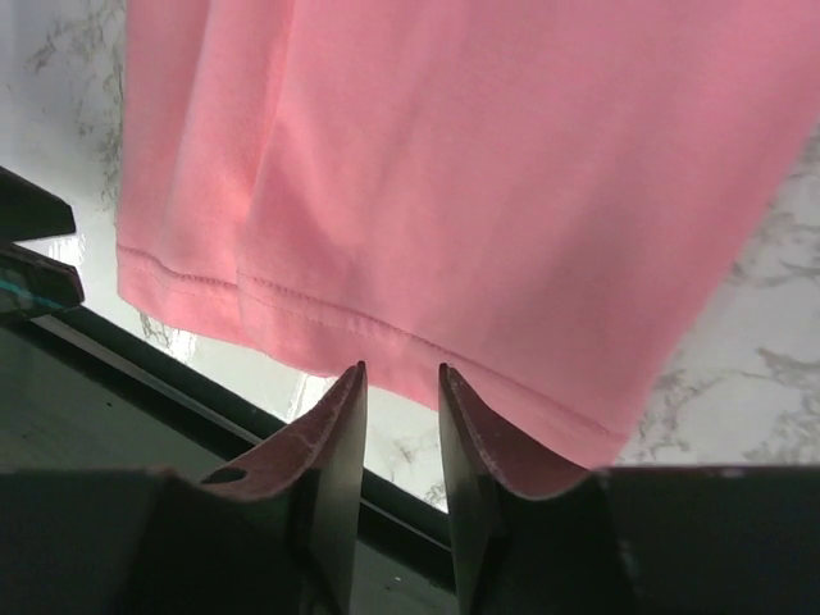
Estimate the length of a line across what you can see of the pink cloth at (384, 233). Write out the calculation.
Physical size ~ 21.4 cm
Endpoints: (118, 233), (748, 233)
Apparent size = 748 - 118 = 630 px
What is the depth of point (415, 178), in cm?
15.0
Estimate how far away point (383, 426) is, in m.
0.19
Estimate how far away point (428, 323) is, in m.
0.17
